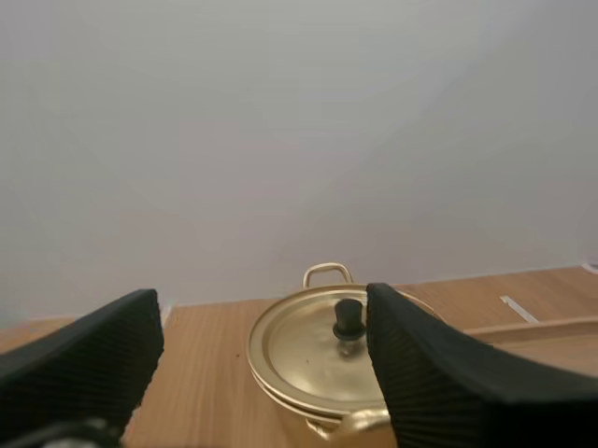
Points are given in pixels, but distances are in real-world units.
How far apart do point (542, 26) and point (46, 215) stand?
2.135ft

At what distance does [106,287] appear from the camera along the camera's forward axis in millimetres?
485

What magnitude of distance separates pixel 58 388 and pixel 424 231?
483 mm

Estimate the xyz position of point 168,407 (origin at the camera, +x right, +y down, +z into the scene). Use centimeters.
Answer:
(-12.7, 17.1, 33.4)

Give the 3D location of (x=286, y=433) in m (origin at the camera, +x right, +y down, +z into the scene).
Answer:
(-0.016, 0.176, 0.301)

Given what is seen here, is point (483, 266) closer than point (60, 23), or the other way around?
point (60, 23)

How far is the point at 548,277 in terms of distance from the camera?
20.30 inches

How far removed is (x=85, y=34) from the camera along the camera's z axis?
38.8 cm

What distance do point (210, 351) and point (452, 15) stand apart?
18.91 inches

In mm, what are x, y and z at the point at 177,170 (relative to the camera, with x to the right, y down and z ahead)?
(-157, -65, 447)

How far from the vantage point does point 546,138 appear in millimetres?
481

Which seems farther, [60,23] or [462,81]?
[462,81]

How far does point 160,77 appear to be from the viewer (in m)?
0.41

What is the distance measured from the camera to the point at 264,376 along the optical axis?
263mm

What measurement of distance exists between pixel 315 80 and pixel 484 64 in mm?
211

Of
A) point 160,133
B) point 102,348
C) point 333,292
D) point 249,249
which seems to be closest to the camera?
point 102,348

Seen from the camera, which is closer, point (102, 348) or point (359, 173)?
point (102, 348)

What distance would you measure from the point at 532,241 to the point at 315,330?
0.39 m

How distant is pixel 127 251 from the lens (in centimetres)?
47.3

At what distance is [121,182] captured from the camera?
0.45 meters

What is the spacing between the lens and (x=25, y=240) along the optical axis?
0.45m

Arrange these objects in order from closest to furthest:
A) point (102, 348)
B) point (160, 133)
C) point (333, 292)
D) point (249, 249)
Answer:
point (102, 348), point (333, 292), point (160, 133), point (249, 249)

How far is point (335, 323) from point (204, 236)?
0.24 m
